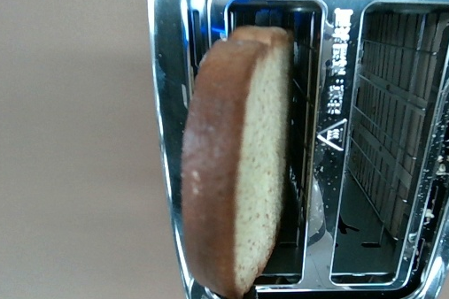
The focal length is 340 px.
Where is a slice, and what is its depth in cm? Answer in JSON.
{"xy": [240, 155], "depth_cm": 11.4}
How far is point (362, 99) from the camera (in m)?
0.262
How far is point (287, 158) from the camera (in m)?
0.172
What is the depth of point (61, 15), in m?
0.290
